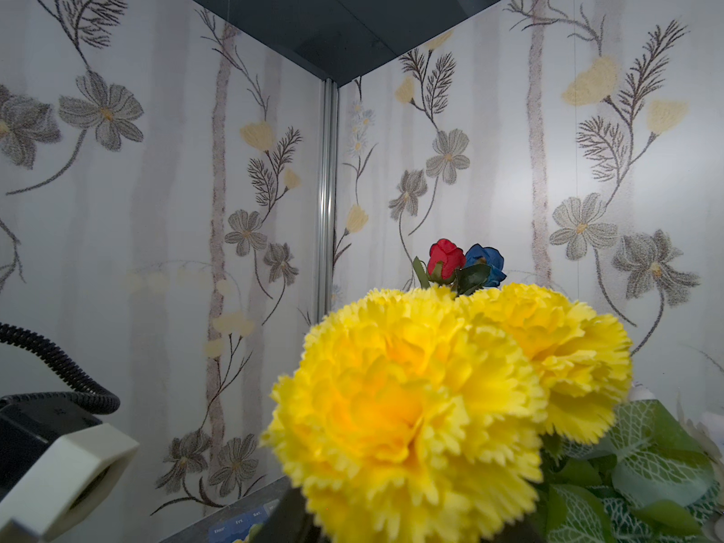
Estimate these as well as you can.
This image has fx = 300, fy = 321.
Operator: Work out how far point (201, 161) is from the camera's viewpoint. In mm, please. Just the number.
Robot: 670
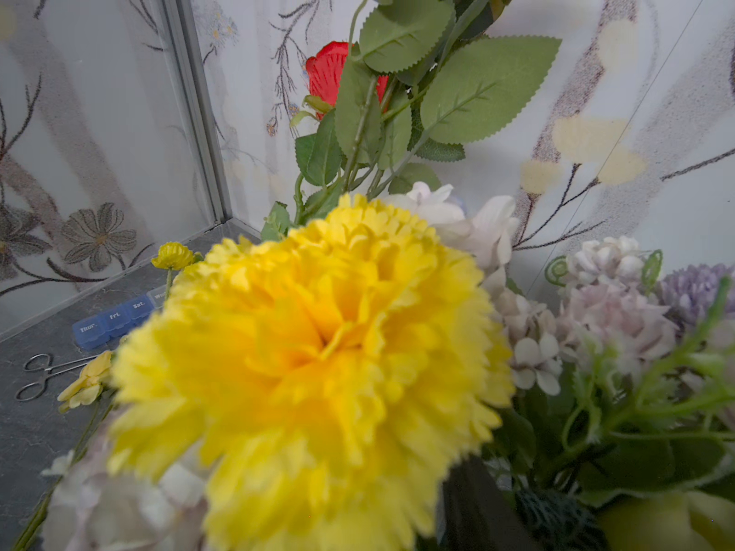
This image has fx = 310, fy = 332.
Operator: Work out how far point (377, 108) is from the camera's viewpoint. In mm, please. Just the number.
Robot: 171
